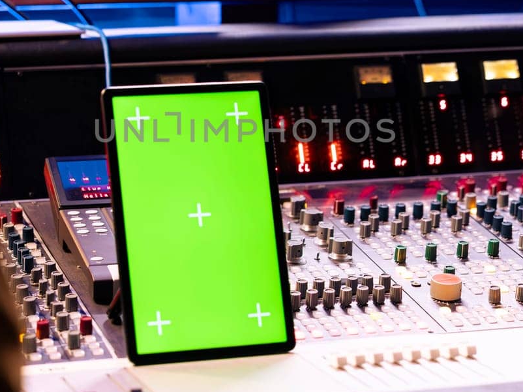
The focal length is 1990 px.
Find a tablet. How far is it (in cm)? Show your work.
Location: (195, 222)
Edge pixels: (177, 84), (216, 355)
Span in the image = sqrt((216 - 177)^2 + (355 - 84)^2) = 274 px
True span ≈ 25.4 cm
Depth = focal length * true span / span in the image = 1990 * 25.4 / 274 = 184.5 cm
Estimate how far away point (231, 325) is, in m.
1.83
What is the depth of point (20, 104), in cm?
221.8
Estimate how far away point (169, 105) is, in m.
1.85
